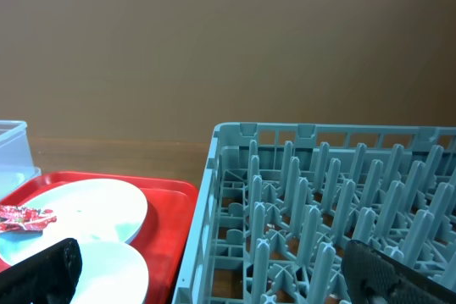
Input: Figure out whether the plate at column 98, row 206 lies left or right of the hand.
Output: left
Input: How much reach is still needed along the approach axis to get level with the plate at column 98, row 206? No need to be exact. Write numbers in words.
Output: two hundred seventy-four millimetres
